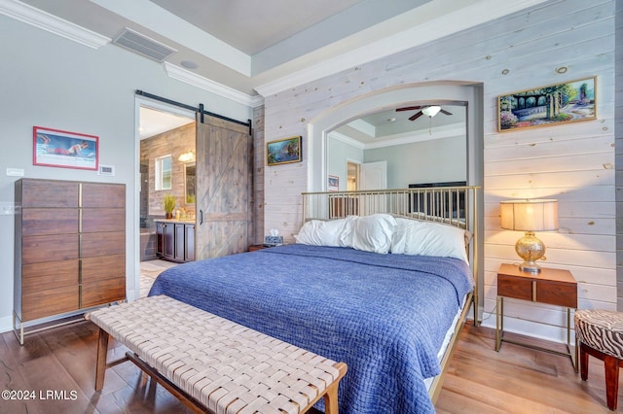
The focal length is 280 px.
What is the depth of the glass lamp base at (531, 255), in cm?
219.8
